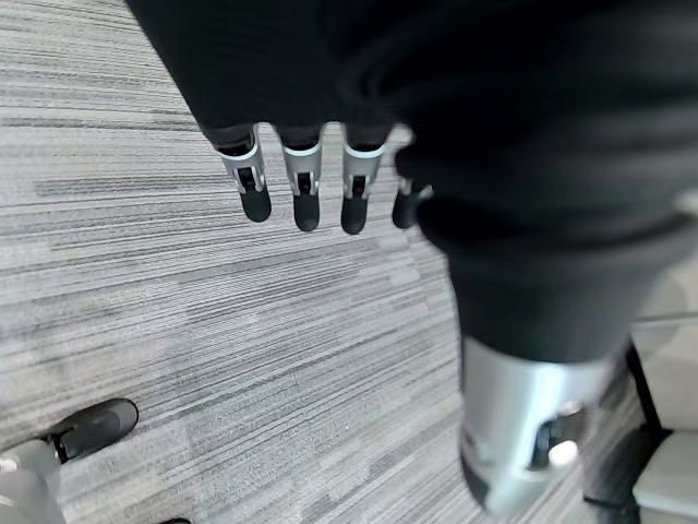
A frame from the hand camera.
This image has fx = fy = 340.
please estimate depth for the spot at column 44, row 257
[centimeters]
About 52.4 cm.
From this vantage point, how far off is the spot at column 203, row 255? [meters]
0.650 m or so.
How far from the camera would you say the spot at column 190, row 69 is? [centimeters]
Estimated at 7.3 cm.
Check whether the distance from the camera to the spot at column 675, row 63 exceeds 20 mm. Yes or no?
Yes
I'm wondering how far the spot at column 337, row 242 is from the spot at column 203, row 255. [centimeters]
30.2 cm or so.
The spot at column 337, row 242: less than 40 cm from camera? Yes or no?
No
